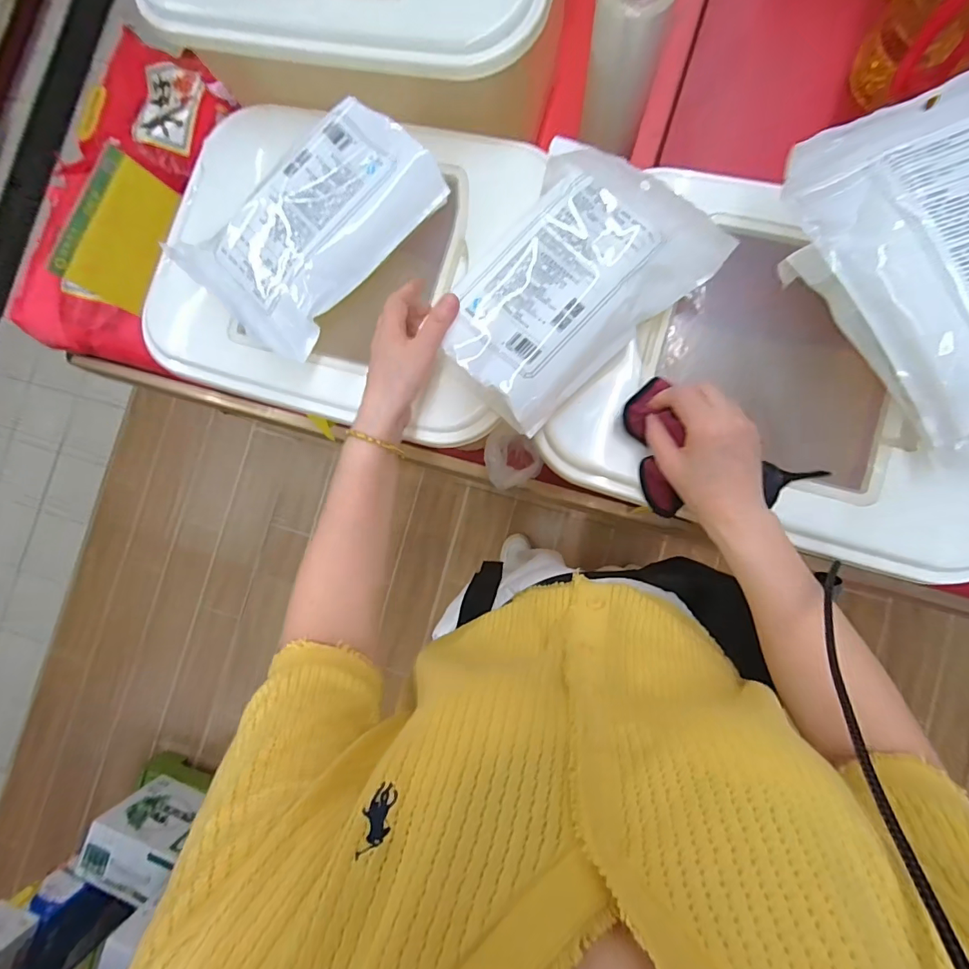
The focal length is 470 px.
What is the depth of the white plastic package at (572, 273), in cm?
42.6
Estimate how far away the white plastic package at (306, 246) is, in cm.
45.5
